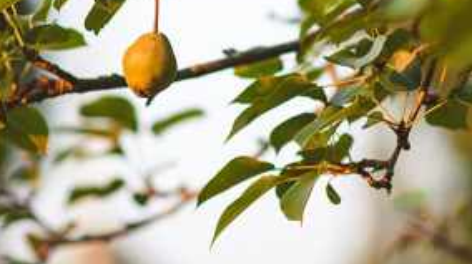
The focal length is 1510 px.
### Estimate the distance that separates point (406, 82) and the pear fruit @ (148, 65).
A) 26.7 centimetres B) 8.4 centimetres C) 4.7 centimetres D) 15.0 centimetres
D)

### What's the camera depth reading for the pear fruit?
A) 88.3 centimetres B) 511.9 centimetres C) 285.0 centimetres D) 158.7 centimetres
A)

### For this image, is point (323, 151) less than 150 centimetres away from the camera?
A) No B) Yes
B)

